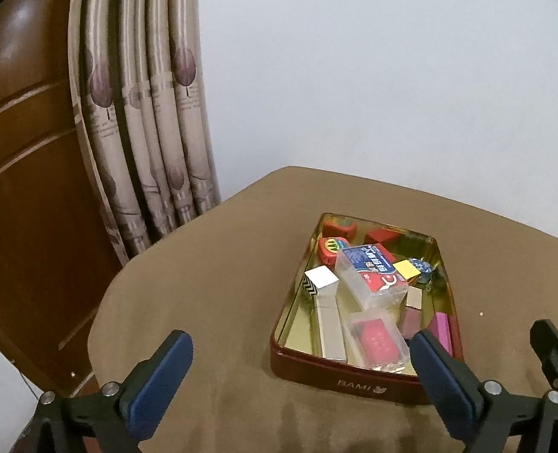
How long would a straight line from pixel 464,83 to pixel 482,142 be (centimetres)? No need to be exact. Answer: 15 cm
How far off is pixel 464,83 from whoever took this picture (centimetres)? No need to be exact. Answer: 44 cm
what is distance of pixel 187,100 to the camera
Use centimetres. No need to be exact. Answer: 77 cm
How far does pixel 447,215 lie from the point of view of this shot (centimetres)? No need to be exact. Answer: 53 cm
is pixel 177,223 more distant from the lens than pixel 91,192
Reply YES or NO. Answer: YES
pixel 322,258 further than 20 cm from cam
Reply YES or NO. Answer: YES
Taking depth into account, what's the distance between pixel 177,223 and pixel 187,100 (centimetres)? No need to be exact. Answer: 44 cm
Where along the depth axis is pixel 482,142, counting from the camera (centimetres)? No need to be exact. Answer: 48 cm
